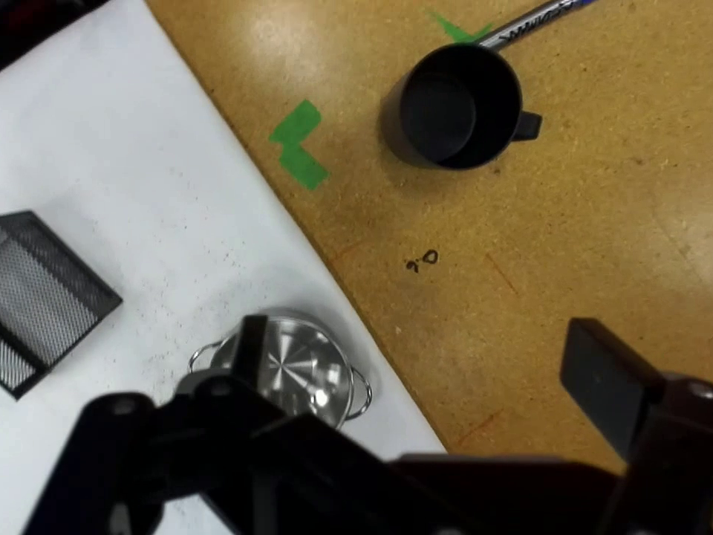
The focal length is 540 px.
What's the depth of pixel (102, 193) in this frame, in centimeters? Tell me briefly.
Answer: It's about 45.8 cm away.
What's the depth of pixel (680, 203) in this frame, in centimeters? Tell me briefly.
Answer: It's about 51.9 cm away.
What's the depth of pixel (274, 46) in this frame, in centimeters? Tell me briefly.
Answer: It's about 45.4 cm away.
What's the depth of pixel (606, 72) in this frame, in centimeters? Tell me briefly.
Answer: It's about 49.1 cm away.
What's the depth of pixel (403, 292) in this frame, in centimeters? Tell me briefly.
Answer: It's about 50.7 cm away.
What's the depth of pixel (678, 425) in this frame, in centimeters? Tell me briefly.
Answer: It's about 10.0 cm away.
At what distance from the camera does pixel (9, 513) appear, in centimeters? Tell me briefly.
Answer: That's 49.5 cm.
